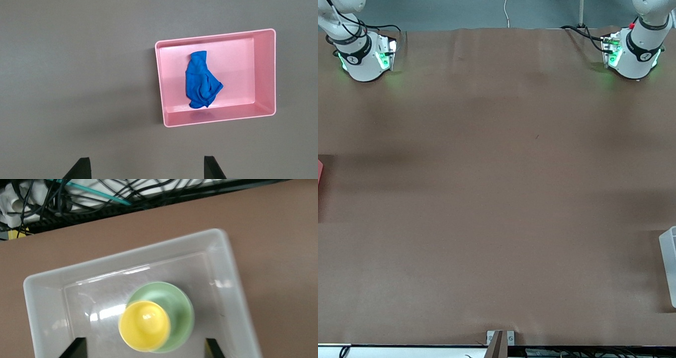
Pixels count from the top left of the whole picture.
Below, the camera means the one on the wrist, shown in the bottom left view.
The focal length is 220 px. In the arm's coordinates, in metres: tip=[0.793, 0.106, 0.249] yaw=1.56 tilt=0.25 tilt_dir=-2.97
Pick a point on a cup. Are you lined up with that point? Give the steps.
Cup: pixel (143, 328)
Going straight down, the gripper lands at: (157, 331)
Offset right in the picture ≈ -0.020 m
Offset up in the picture ≈ 0.004 m
Picture right, in the arm's axes = (cos(yaw), sin(yaw)) = (cos(1.56), sin(1.56)) = (0.011, 1.000)
Picture up, in the arm's axes = (-sin(yaw), cos(yaw)) = (-1.000, 0.011)
Move = offset right * picture right + offset up * picture up = -0.020 * (0.011, 1.000) + 0.004 * (-1.000, 0.011) = (-0.004, -0.020) m
Target = tip + move = (0.793, 0.106) + (-0.004, -0.020) = (0.789, 0.086) m
Distance to move = sqrt((-0.004)^2 + (-0.020)^2) = 0.02040 m
Lined up (within 0.02 m)? 0.02040 >= 0.02, so no
